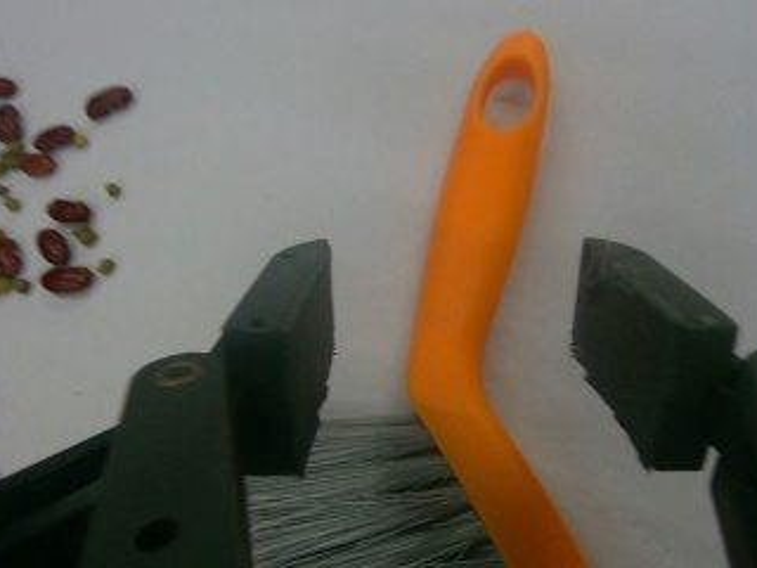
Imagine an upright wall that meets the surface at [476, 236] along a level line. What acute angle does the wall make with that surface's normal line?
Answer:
~5°
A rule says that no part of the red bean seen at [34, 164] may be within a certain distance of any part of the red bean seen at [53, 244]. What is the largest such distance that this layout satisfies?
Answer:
~0.02 m
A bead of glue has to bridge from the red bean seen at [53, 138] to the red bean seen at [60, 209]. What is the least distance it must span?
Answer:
~0.02 m
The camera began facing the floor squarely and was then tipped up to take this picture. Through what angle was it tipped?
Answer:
~20°
